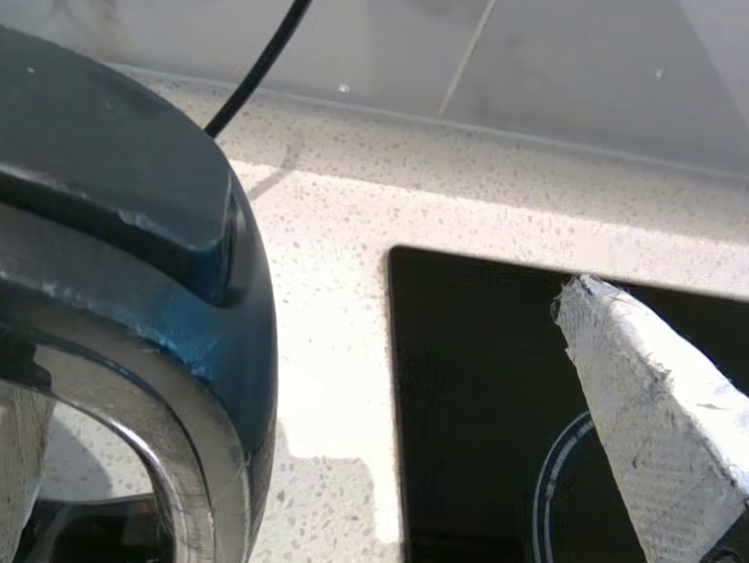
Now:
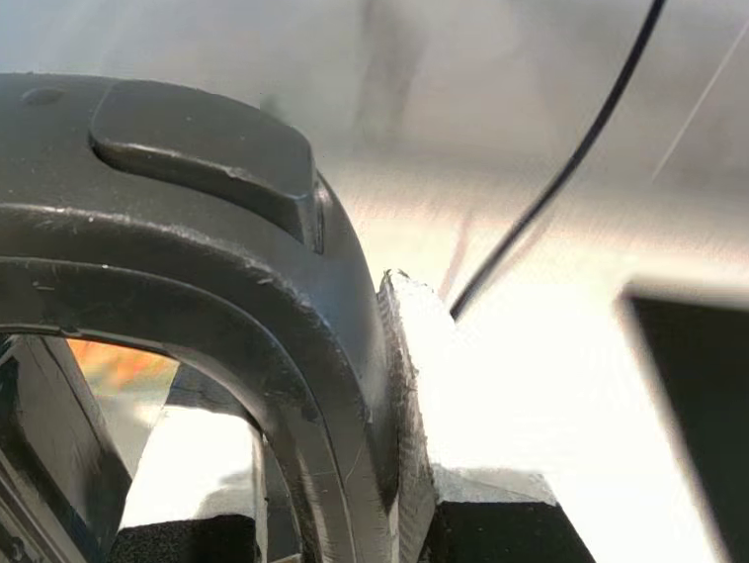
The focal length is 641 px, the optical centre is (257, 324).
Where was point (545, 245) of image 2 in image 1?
[303, 179]
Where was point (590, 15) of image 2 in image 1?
out of view
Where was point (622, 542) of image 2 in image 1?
out of view
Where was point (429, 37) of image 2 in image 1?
out of view
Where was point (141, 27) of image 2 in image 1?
out of view
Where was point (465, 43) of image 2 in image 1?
out of view
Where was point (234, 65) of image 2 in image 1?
out of view
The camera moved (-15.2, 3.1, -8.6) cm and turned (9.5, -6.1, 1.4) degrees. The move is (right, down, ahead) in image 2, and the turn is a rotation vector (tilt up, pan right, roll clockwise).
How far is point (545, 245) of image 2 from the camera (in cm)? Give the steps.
In image 1: (303, 179)
Lens distortion: small
Without the rotation = (303, 179) rotated by (-9.5, 6.1, -1.4) degrees = (368, 285)
Shift in x = 368 - 545 = -177 px
Pixels from centre = 368 - 257 = 111 px
Depth = (focal length · move right - pixels from centre · move ahead) / shift = (641 · (-15.2) - 111 · (-8.6)) / (-177) = (-9743.2 - (-954.6)) / (-177) = -8788.6 / (-177) = 49.7 cm
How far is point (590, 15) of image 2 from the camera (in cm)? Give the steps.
In image 1: out of view, so can't triangulate
Depth ≈ 39.8 cm
